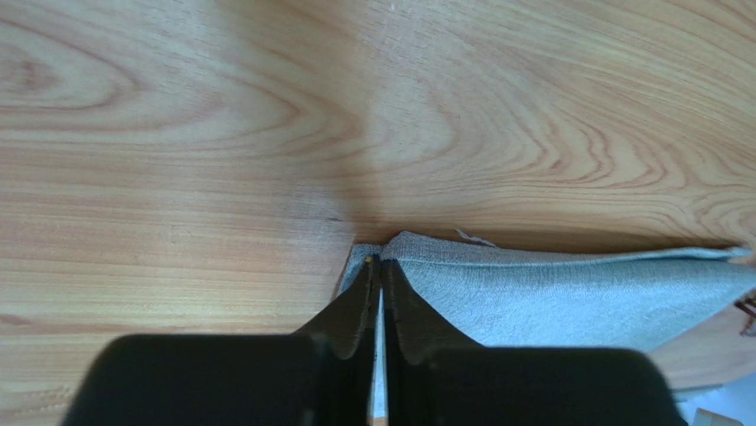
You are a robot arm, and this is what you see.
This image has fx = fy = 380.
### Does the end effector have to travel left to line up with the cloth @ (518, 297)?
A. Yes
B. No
B

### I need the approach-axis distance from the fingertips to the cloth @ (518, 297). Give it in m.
0.009 m

